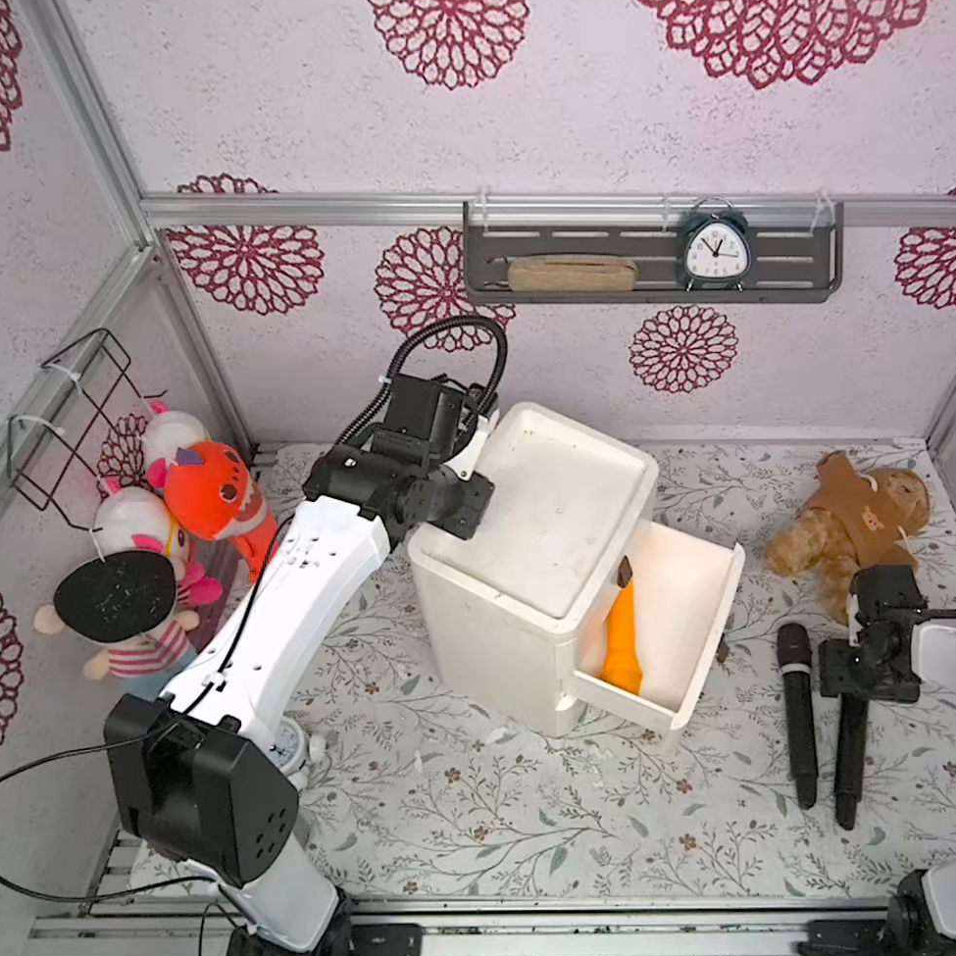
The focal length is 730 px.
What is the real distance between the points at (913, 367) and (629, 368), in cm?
45.5
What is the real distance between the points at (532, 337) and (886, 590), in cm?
62.7
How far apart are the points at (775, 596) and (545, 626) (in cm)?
45.8
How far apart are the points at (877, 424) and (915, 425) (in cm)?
6.3
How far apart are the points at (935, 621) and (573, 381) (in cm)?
69.0
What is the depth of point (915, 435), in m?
1.287
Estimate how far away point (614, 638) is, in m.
0.878
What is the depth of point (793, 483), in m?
1.193
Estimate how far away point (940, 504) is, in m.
1.162
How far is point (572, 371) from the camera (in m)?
1.184
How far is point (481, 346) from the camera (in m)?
1.140
